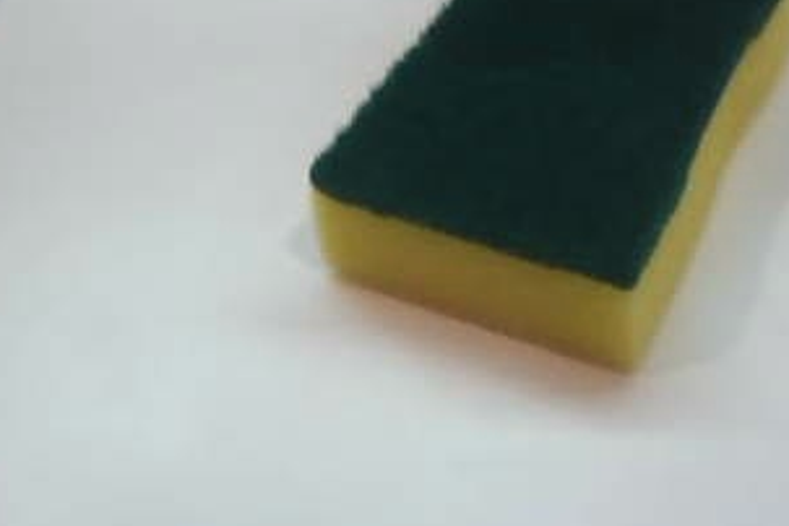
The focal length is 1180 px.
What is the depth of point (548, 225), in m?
0.219
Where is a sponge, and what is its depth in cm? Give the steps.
Pixel: (522, 180)
Edges: (426, 34), (719, 176)
Size in pixels = sqrt((719 - 426)^2 + (176 - 34)^2) = 326 px
Real size ≈ 6.8 cm
Depth = focal length * real size / size in pixels = 1180 * 6.8 / 326 = 24.6 cm
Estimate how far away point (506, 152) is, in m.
0.234
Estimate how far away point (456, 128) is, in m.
0.241
